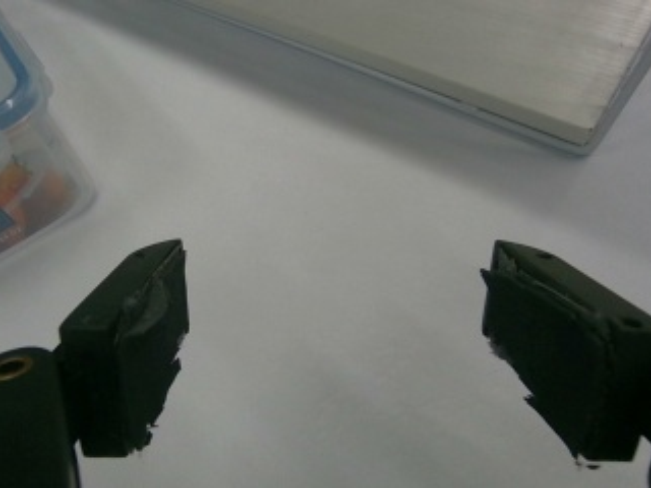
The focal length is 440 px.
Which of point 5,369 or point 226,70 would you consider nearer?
point 5,369

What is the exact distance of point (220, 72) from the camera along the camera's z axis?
0.266 metres

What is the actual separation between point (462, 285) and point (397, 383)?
0.049m

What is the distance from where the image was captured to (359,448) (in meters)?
0.154

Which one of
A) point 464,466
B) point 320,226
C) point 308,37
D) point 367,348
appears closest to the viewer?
point 464,466

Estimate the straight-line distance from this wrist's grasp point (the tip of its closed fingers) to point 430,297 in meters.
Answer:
0.082

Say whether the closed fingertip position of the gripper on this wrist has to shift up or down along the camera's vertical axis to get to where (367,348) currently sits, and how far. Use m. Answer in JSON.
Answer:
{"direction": "down", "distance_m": 0.034}

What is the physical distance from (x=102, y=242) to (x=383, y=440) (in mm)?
151

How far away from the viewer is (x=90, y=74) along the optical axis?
27.2 centimetres

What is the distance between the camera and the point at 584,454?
0.075m

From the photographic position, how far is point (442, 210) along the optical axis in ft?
0.670

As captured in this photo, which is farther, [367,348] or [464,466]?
[367,348]

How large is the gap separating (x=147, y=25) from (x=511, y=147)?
25.0cm

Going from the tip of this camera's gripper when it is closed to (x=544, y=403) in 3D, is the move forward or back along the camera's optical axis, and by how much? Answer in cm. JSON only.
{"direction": "back", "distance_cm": 2.9}

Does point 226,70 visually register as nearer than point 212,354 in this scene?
No

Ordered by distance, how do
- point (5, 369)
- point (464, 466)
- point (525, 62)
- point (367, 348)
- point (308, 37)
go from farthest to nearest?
point (308, 37) > point (525, 62) > point (367, 348) > point (464, 466) > point (5, 369)

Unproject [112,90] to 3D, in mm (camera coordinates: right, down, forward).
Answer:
(-131, -94, 262)

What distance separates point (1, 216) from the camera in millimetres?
182

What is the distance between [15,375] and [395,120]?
0.210 meters

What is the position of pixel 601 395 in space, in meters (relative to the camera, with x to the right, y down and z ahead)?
(0.042, 0.023, 0.070)

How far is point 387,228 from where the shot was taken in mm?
200

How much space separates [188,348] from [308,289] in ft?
0.178

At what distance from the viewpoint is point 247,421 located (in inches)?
6.27

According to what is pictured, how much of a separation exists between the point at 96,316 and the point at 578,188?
209 mm

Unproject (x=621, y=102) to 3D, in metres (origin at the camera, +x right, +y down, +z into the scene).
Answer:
(0.130, -0.062, 0.202)

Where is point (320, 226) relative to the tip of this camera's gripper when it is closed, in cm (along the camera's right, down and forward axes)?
(-0.4, -1.4, 9.0)

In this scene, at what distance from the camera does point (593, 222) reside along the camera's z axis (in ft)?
0.646
